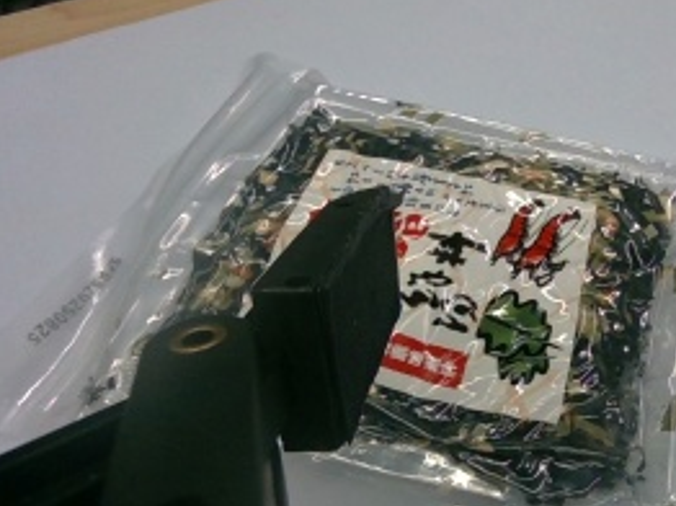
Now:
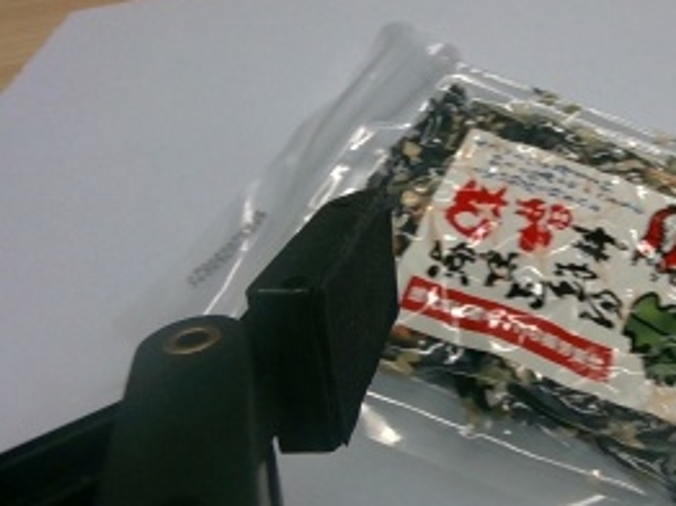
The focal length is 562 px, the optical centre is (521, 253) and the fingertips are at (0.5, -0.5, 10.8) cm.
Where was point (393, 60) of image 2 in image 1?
[254, 91]
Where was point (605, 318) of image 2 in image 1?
[458, 323]
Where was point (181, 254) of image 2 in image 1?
[17, 312]
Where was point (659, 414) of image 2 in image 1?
[513, 413]
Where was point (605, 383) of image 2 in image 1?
[457, 388]
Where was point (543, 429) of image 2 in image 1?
[393, 444]
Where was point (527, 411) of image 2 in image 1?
[377, 428]
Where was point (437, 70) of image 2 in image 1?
[298, 96]
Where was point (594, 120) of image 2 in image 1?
[458, 125]
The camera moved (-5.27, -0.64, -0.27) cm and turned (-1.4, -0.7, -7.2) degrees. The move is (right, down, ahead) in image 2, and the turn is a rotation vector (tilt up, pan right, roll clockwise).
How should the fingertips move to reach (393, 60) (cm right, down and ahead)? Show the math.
Match in image 1: (254, 91)
Lens distortion: small
With the camera's turn undone = (254, 91) rotated by (1.4, 0.7, 7.2) degrees = (284, 45)
Shift in x = 284 − 393 = -109 px
Pixels from centre = 284 − 521 = -237 px
Depth = (focal length × move right − pixels from centre × move ahead) ÷ shift = (562 × (-5.27) − (-237) × (-0.27)) ÷ (-109) = (-2961.74 − 63.99) ÷ (-109) = -3025.73 ÷ (-109) = 27.8 cm
Right of the camera = (x − centre x) × depth ÷ focal length = (393 − 521) × 27.8 ÷ 562 = -6.3 cm
Down from the camera = (y − centre y) × depth ÷ focal length = (60 − 253) × 27.8 ÷ 562 = -9.5 cm
Offset = (right, down, depth) − fingertips = (-6.3, -9.5, 27.8) − (0.5, -0.5, 10.8) = (-6.8, -9.0, 17.0) cm
Is that point where the fingertips would close? no
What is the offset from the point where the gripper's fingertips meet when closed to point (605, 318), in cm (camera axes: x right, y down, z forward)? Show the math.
Match in image 1: (458, 323)
Lens distortion: small
With the camera's turn undone = (458, 323) rotated by (1.4, 0.7, 7.2) degrees = (458, 301)
Shift in x = 458 − 605 = -147 px
Pixels from centre = 458 − 521 = -63 px
Depth = (focal length × move right − pixels from centre × move ahead) ÷ shift = (562 × (-5.27) − (-63) × (-0.27)) ÷ (-147) = (-2961.74 − 17.01) ÷ (-147) = -2978.75 ÷ (-147) = 20.3 cm
Right of the camera = (x − centre x) × depth ÷ focal length = (605 − 521) × 20.3 ÷ 562 = 3.0 cm
Down from the camera = (y − centre y) × depth ÷ focal length = (318 − 253) × 20.3 ÷ 562 = 2.3 cm
Offset = (right, down, depth) − fingertips = (3.0, 2.3, 20.3) − (0.5, -0.5, 10.8) = (2.5, 2.8, 9.5) cm
Is that point where the fingertips would close? no
